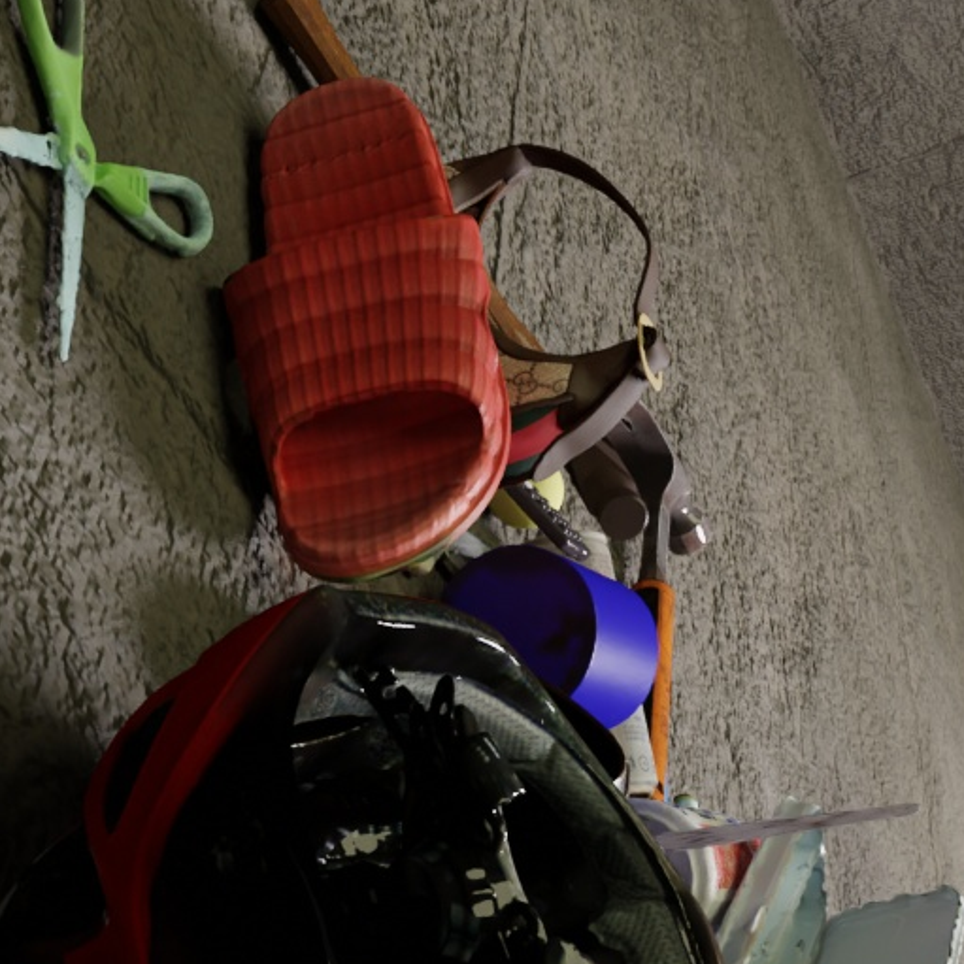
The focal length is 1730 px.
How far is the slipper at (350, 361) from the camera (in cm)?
67.5
